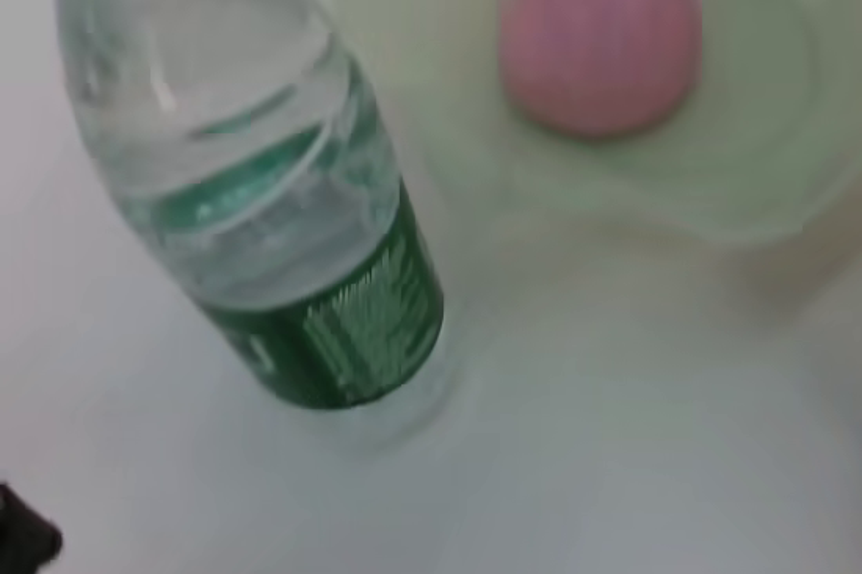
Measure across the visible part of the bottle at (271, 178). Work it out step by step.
Physical size ≈ 5.7 cm
Endpoints: (131, 226), (389, 138)
Size in pixels = √((389 − 131)² + (226 − 138)²) = 273 px
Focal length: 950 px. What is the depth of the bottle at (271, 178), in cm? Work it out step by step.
Distance = focal length × physical size ÷ size in pixels = 950 × 5.7 ÷ 273 = 19.8 cm
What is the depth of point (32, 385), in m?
0.308
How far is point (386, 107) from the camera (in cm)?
34.2
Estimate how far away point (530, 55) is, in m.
0.309
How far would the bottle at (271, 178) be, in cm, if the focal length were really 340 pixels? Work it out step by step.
Distance = focal length × physical size ÷ size in pixels = 340 × 5.7 ÷ 273 = 7.1 cm
